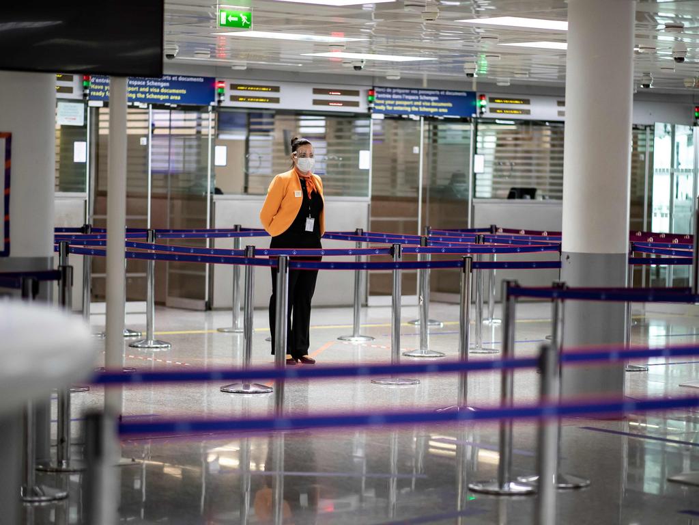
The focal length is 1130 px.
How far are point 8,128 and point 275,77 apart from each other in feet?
31.7

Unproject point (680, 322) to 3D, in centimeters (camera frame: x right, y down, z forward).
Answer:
(453, 83, 1548)

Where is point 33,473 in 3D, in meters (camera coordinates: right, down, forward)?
(-1.65, 1.10, 5.92)

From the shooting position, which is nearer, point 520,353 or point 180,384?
point 180,384

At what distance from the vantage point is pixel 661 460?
23.6 ft

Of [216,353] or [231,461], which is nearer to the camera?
[231,461]

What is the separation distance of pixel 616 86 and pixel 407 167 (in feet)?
27.9

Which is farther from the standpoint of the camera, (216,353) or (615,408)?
(216,353)

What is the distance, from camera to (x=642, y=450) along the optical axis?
7.49m

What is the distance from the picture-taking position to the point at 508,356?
637 cm

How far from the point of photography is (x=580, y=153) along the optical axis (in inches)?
345

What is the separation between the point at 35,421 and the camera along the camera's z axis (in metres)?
6.41

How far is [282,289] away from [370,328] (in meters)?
5.66

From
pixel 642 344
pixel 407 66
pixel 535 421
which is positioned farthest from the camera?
pixel 407 66

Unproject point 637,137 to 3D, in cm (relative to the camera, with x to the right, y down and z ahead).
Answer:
(486, -212, 1911)

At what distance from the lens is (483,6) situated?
386 inches

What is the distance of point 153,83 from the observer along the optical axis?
15.0 meters

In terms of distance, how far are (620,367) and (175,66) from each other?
334 inches

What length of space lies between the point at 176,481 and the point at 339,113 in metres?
10.7

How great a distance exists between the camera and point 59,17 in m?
6.03

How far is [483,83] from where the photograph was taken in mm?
17328

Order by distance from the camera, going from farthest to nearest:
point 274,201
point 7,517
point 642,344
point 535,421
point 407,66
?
point 407,66 → point 642,344 → point 274,201 → point 535,421 → point 7,517

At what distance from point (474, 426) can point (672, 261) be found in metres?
2.91
